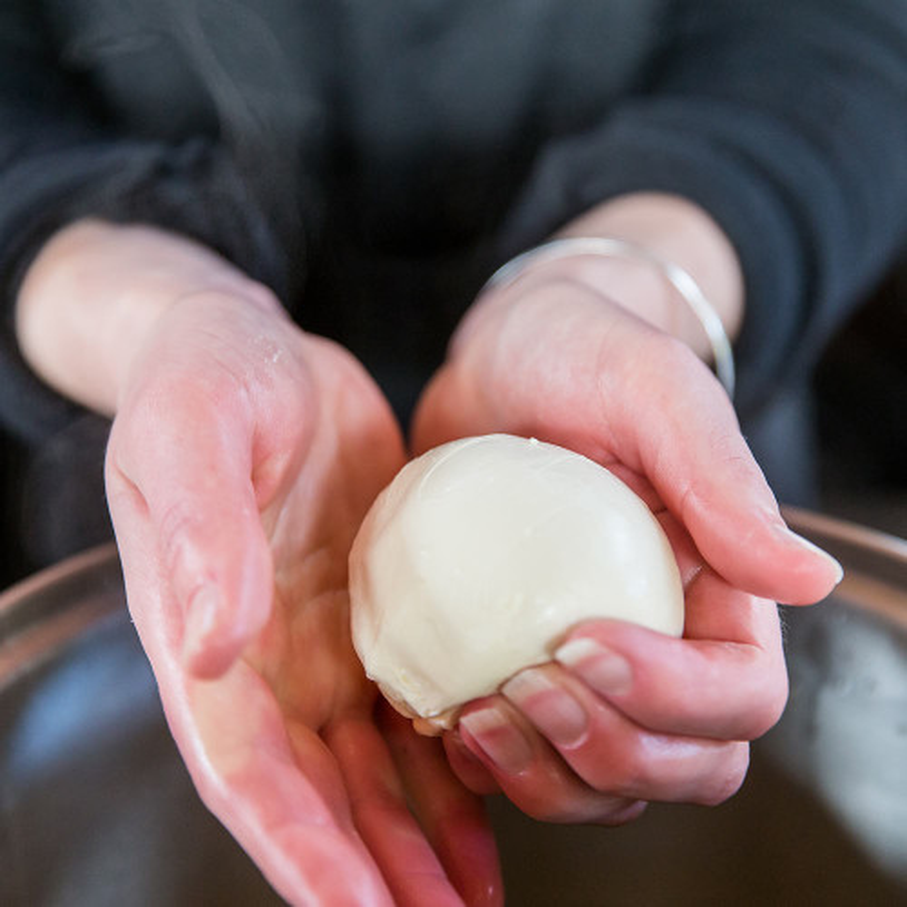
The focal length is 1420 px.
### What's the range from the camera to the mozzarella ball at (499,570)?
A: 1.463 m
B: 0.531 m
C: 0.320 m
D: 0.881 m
C

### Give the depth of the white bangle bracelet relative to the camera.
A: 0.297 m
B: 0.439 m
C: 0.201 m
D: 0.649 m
B

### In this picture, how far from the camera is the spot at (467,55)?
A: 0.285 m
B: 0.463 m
B

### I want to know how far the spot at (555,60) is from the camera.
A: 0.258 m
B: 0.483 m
B

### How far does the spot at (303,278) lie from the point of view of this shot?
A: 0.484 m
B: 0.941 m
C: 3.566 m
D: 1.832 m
A

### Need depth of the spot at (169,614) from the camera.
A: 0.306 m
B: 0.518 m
A

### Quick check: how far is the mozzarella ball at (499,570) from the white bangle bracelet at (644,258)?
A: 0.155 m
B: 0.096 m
A

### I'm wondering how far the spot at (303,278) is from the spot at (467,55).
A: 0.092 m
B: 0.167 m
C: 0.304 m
A

